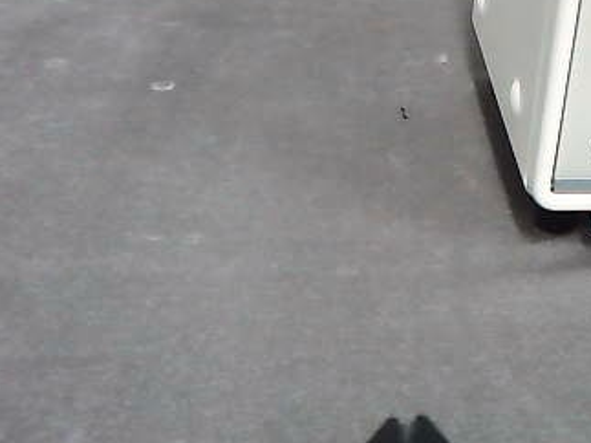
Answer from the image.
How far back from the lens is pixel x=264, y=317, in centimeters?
33.0 centimeters.
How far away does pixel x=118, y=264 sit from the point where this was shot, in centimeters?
36.4 centimeters.
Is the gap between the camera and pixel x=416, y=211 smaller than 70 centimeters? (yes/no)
Yes.
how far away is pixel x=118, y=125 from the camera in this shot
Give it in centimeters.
47.3 centimeters.
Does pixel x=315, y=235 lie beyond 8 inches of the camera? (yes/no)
Yes.
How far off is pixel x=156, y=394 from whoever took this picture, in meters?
0.298 meters.
